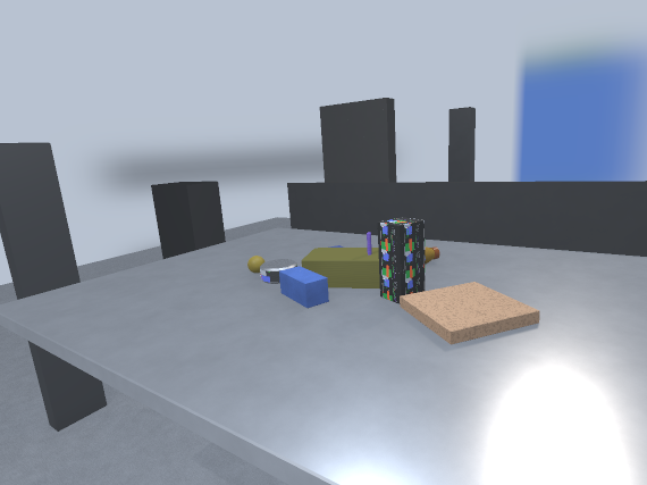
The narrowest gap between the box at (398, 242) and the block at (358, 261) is 0.6 in.
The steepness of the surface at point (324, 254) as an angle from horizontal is 1 degree.
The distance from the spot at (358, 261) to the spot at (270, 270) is 7.9 in.
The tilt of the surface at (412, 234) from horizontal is 90 degrees.
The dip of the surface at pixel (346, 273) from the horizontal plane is 90 degrees.
